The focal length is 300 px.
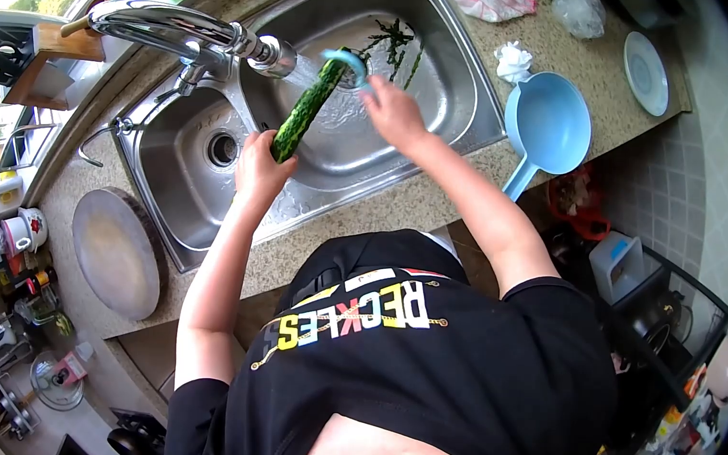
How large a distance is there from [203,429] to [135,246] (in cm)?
55.3

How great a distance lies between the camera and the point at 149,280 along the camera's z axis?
0.555 meters

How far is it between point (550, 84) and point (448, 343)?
44.7cm

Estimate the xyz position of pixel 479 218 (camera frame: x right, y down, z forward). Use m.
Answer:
(0.160, -0.013, 0.386)

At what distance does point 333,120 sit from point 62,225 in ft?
3.079

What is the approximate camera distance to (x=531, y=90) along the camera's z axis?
1.254 ft

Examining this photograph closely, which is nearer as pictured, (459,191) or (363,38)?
(459,191)

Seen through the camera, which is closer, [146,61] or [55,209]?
[146,61]

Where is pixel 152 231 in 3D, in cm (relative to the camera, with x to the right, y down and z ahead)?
(-47.3, 1.1, 54.2)

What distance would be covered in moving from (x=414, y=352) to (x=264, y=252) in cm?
44.2

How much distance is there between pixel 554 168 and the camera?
41.8 centimetres

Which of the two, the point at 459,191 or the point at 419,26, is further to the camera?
the point at 419,26

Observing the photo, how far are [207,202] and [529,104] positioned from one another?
0.778 metres

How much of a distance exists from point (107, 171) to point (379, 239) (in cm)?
68.7

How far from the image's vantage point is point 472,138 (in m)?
0.516

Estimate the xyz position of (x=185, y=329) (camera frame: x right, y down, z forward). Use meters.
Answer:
(-0.224, 0.133, 0.311)

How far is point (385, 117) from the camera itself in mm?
391

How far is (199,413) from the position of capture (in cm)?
18.6

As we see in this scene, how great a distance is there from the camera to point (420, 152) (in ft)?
1.285

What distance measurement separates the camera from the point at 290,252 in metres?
0.561

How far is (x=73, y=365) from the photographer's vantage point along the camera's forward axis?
2.438 ft
